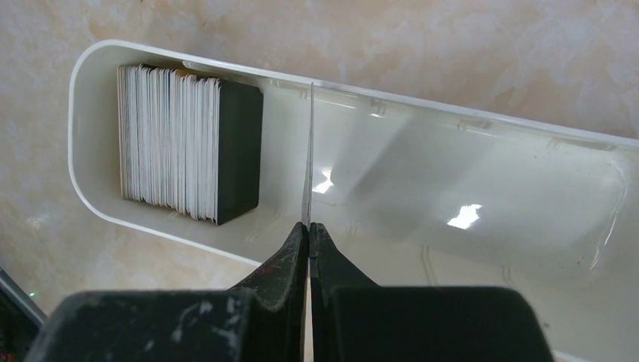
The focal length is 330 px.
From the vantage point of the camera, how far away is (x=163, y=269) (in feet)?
0.95

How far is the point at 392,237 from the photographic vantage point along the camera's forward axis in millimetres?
235

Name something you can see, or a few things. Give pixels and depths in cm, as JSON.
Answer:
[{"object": "white tray", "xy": [467, 124], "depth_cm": 21.4}]

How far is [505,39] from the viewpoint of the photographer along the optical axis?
0.658 feet

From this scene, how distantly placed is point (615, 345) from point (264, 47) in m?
0.29

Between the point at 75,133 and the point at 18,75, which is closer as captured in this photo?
the point at 75,133

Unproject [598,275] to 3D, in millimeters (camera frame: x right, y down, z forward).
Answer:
(183, 60, 211)

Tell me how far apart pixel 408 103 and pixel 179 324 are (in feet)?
0.67

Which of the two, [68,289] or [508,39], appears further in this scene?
[68,289]

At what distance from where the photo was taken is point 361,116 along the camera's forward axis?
0.23 metres

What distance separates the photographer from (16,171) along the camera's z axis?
0.31 m

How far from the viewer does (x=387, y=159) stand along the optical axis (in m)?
0.23

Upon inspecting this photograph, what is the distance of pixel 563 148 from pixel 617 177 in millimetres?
37

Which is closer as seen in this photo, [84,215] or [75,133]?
[75,133]

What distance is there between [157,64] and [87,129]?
0.06 metres

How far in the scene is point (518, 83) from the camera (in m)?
0.20

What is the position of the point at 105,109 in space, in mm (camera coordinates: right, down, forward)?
(-133, -46, 201)

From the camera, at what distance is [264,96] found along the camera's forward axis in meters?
0.24
